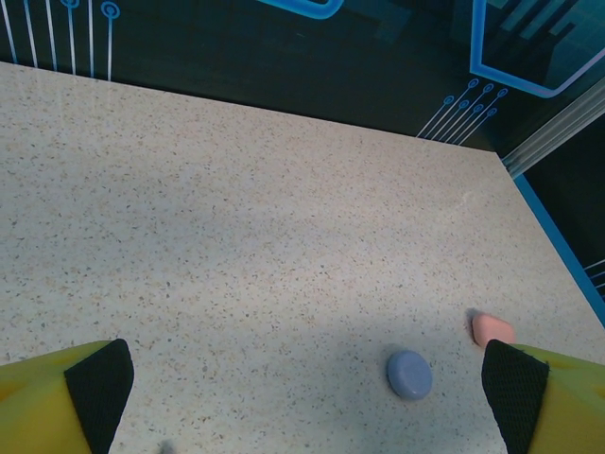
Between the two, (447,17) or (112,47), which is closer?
(112,47)

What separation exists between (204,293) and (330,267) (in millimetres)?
150

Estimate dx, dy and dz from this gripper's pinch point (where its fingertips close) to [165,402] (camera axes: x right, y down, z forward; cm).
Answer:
(-11.0, 10.5, 19.7)

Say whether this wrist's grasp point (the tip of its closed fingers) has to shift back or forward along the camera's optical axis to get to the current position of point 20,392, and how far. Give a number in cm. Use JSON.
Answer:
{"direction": "back", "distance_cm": 2.4}

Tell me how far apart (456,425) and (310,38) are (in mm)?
479

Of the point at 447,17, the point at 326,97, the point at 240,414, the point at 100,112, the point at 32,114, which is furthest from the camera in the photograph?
the point at 326,97

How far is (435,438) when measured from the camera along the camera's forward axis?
368 millimetres

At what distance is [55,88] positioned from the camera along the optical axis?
1.331 feet

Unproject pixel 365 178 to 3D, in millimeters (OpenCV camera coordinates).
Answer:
(93, -71, 547)

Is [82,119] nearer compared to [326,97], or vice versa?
[82,119]

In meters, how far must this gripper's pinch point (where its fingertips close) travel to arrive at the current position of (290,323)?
0.286

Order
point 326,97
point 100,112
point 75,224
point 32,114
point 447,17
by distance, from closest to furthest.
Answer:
point 75,224, point 32,114, point 100,112, point 447,17, point 326,97

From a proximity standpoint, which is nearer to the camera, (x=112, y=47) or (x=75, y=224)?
(x=75, y=224)

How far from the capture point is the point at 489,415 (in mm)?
410

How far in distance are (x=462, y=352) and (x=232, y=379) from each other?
284mm

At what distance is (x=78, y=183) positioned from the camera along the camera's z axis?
35.8 cm

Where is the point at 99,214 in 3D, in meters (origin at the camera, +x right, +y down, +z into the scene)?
(-0.194, -0.012, 0.350)

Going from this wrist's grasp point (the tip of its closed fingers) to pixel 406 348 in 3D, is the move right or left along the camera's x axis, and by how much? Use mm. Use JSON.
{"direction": "right", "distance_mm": 117}

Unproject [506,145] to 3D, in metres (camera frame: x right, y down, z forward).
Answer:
(0.423, -0.169, 0.759)

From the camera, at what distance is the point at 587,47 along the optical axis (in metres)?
0.577

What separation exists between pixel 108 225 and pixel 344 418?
0.287m

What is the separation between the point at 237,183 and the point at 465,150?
500mm

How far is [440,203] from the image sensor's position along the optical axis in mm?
590

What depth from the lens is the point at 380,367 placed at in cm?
38.6

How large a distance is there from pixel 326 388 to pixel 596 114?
700mm

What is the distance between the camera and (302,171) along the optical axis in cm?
49.9

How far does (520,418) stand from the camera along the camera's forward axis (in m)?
0.080
